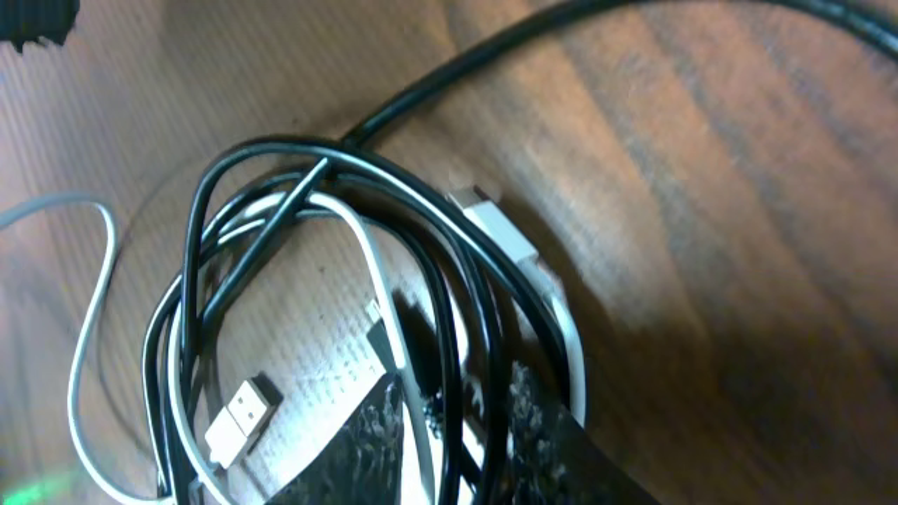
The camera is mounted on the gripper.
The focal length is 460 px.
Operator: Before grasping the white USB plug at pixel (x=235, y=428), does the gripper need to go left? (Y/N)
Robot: Y
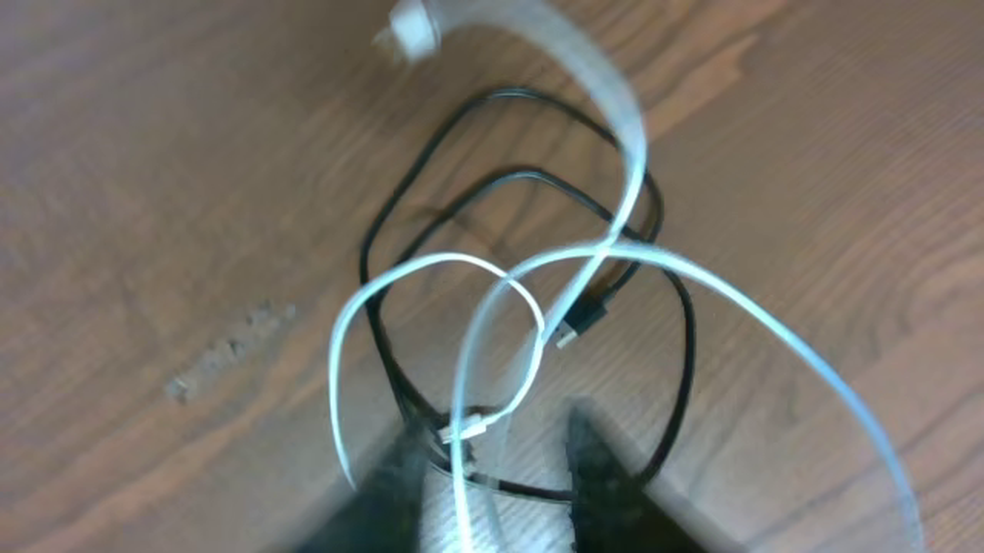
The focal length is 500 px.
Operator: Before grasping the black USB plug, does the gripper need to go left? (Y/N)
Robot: N
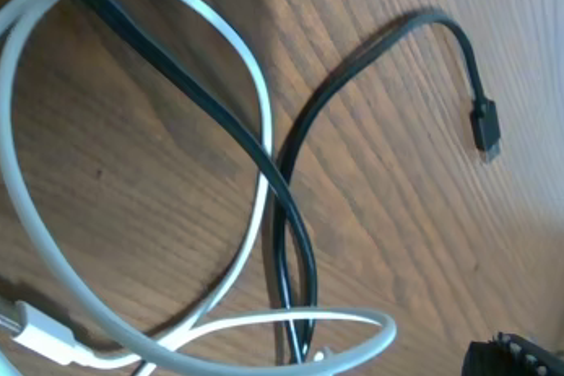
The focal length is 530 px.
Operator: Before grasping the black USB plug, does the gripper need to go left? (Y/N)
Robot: N
